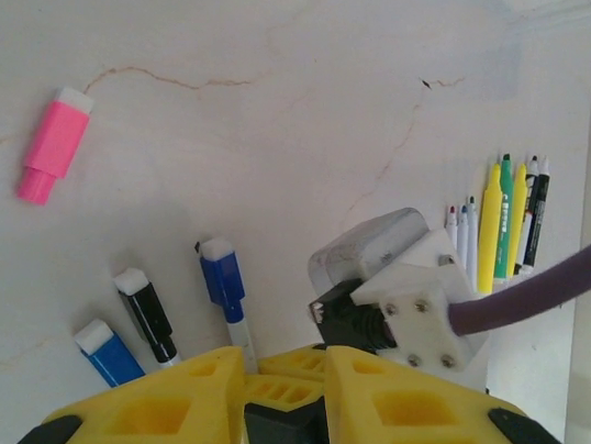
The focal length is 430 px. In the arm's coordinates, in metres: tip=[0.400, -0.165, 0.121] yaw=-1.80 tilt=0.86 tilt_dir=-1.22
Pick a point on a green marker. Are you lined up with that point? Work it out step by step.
Green marker: pixel (508, 177)
Spot straight below the gripper: (103, 294)
Error right in the picture ≈ 0.375 m
Error up in the picture ≈ 0.054 m
Picture right, in the arm's axes = (cos(yaw), sin(yaw)) = (cos(-1.80), sin(-1.80)) = (-0.227, -0.974)
Picture up, in the arm's axes = (-sin(yaw), cos(yaw)) = (0.974, -0.227)
Move = error right × picture right + error up × picture up = 0.375 × (-0.227, -0.974) + 0.054 × (0.974, -0.227) = (-0.033, -0.378) m
New position = tip + move = (0.400, -0.165) + (-0.033, -0.378) = (0.367, -0.543) m
Length of the move = √((-0.033)² + (-0.378)²) = 0.379 m
Lined up (within 0.02 m)? 0.379 ≥ 0.02, so no
